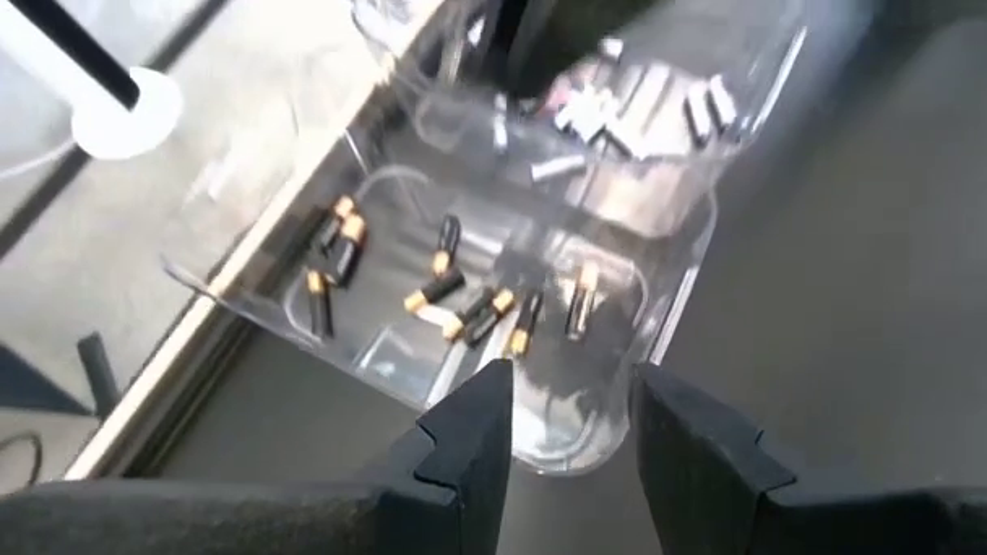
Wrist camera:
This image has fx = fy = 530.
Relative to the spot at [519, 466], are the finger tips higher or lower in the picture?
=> Higher.
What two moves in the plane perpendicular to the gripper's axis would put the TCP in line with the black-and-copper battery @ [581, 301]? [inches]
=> Right by 1.1 inches, down by 2.6 inches.
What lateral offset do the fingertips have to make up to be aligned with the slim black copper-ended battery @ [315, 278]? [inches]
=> Left by 6.1 inches.
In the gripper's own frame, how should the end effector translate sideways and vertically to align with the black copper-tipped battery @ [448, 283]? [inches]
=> Left by 2.4 inches, down by 2.3 inches.
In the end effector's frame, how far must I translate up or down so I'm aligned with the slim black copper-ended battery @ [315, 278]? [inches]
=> Down by 2.2 inches.
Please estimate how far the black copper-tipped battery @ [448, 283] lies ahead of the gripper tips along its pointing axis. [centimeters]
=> Roughly 24.3 centimeters.
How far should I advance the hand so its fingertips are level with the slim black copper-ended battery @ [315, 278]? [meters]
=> Roughly 0.246 meters.
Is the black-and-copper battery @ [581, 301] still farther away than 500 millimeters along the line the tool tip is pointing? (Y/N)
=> N.
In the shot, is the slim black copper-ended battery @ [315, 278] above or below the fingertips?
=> Above.
